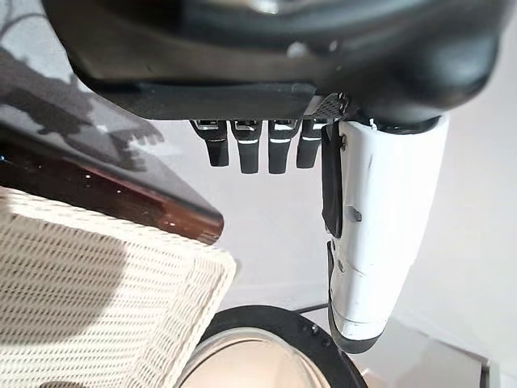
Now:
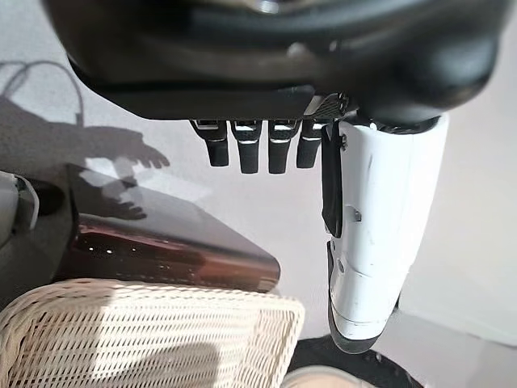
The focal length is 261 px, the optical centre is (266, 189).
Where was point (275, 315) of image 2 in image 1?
[207, 267]
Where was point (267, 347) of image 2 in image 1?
[194, 299]
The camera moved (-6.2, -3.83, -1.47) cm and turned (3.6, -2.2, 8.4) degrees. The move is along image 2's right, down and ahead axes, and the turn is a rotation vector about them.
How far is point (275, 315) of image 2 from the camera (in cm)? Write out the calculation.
Same point in image 1: (207, 267)
Lens distortion: small
With the camera's turn undone = (207, 267) rotated by (-3.6, 2.2, -8.4) degrees = (230, 292)
Parallax in x = 230 − 275 = -45 px
Pixels from centre = 230 − 266 = -36 px
Depth = (focal length × move right − pixels from centre × move ahead) ÷ parallax = (261 × (-6.2) − (-36) × (-1.47)) ÷ (-45) = (-1618.2 − 52.92) ÷ (-45) = -1671.12 ÷ (-45) = 37.1 cm
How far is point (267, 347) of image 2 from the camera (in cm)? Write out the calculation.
Same point in image 1: (194, 299)
Lens distortion: small
With the camera's turn undone = (194, 299) rotated by (-3.6, 2.2, -8.4) degrees = (221, 327)
Parallax in x = 221 − 267 = -46 px
Pixels from centre = 221 − 266 = -45 px
Depth = (focal length × move right − pixels from centre × move ahead) ÷ parallax = (261 × (-6.2) − (-45) × (-1.47)) ÷ (-46) = (-1618.2 − 66.15) ÷ (-46) = -1684.35 ÷ (-46) = 36.6 cm
